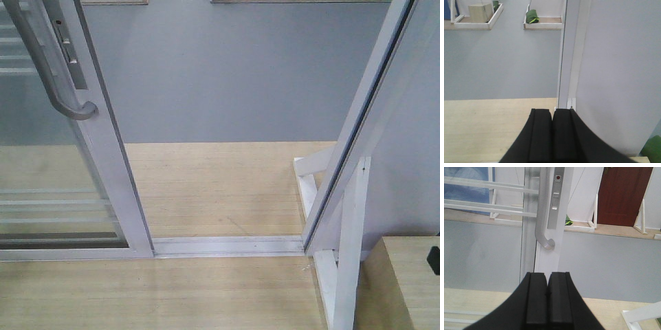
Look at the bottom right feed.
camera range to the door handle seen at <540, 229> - 44 cm
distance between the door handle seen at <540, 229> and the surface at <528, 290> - 35 cm
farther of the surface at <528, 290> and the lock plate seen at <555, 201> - The lock plate seen at <555, 201>
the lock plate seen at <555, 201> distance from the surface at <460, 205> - 27 cm
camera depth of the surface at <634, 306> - 134 cm
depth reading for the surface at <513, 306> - 8 cm
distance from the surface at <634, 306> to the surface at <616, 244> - 136 cm
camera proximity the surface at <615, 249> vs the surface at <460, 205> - The surface at <460, 205>
